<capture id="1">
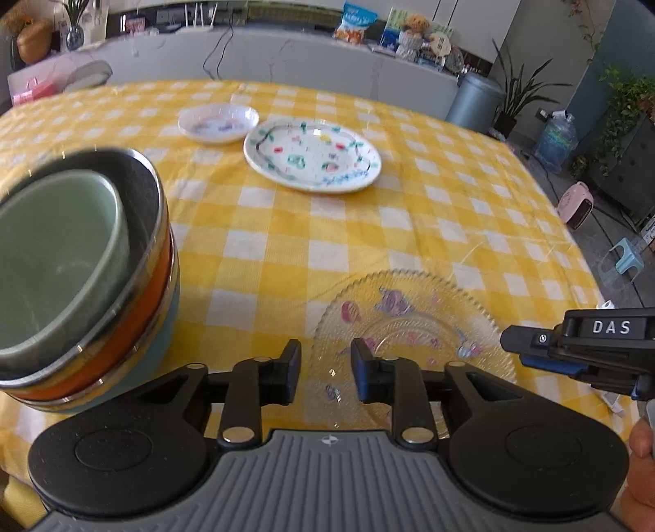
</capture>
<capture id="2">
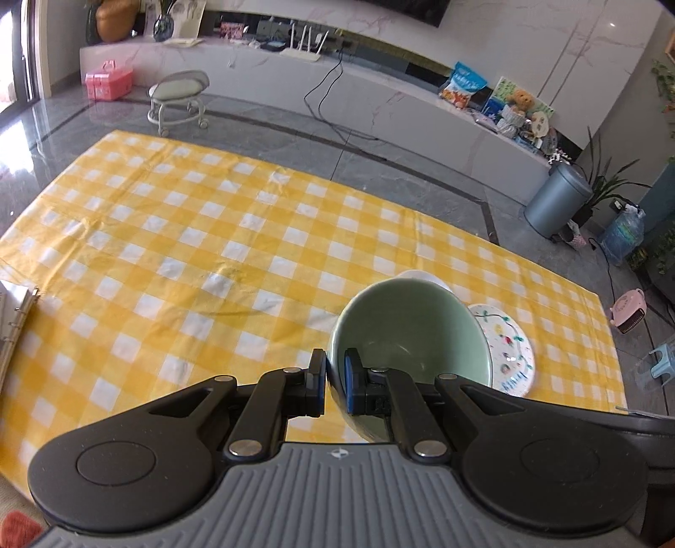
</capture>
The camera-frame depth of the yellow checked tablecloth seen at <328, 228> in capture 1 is 25.0 cm.
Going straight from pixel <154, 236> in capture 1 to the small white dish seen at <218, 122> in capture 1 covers 29.3 cm.
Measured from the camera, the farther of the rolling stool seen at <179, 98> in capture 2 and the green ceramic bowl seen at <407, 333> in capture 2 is the rolling stool.
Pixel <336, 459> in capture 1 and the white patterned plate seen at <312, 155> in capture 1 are 30.0 cm apart.
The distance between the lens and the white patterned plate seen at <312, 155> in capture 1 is 30.5 cm.
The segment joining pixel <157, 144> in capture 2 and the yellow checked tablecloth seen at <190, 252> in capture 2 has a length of 28.0 cm.
